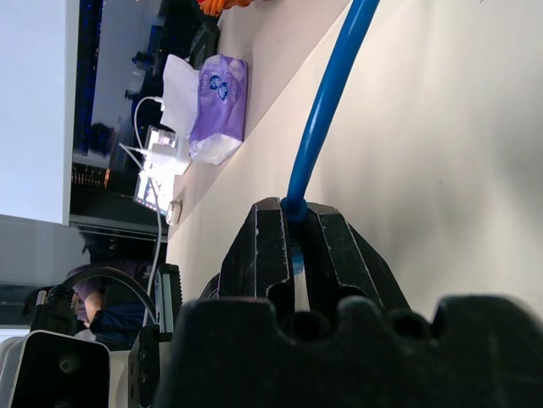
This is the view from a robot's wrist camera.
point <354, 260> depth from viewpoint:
75 millimeters
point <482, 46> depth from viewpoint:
149 millimeters
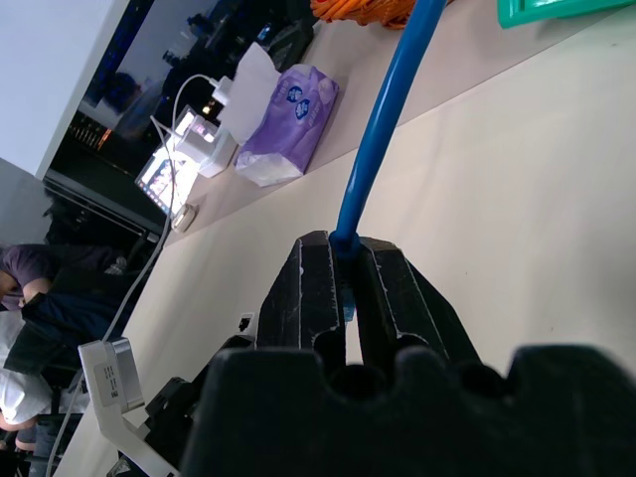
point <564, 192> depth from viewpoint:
182 millimeters
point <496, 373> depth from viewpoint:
64 millimeters
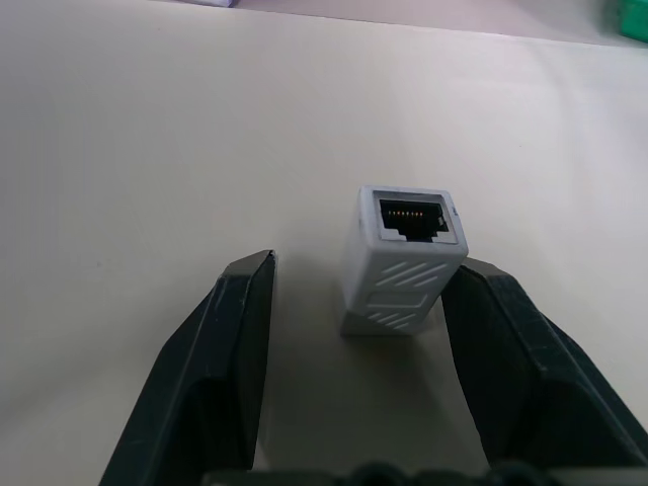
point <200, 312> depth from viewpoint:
70 millimeters
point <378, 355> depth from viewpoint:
100 millimeters
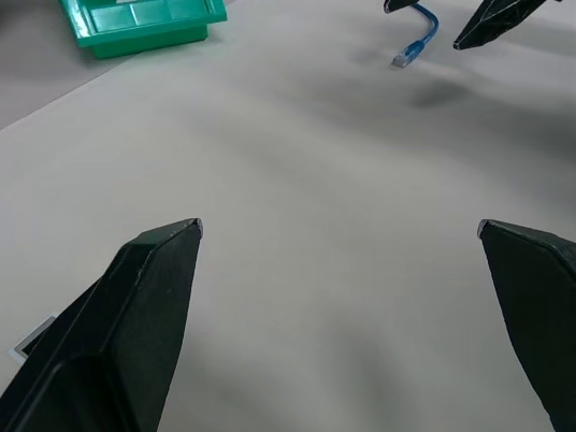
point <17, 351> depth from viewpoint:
180 millimeters
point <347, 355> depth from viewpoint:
178 millimeters
